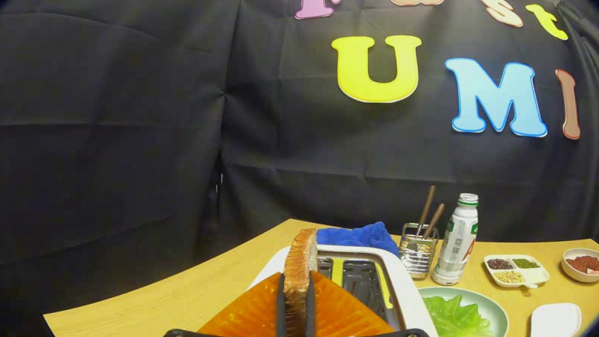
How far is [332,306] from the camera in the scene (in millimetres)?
96

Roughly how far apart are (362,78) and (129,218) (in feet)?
3.160

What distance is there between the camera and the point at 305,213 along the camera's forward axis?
88.0cm

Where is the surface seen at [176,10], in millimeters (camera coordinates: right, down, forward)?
(-489, -732, 691)

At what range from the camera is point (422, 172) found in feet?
2.332

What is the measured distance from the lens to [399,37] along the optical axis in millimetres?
746

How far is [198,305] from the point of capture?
303 mm

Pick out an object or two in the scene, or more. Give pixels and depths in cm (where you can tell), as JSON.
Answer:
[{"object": "empty white dish", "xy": [555, 323]}, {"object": "utensil holder", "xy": [418, 251], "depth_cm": 40.6}, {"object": "blue cloth", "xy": [355, 236], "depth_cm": 48.6}, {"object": "white bottle", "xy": [459, 239], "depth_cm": 35.2}, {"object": "small bowl", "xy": [585, 265]}, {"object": "pale green plate", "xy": [499, 318]}]

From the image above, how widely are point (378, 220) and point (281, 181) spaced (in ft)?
1.280

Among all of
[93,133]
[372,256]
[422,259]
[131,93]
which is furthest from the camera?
[131,93]

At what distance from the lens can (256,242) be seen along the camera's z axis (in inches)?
22.79

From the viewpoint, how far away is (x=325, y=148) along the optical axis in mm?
851

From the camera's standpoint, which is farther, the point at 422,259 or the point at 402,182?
the point at 402,182

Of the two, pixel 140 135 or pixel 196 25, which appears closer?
pixel 140 135

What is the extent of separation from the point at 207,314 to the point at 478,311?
41.8 cm

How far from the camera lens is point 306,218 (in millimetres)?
877

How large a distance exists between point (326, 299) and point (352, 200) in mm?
725

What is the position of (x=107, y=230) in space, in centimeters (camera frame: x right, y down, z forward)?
(-59.8, 21.5, 57.0)
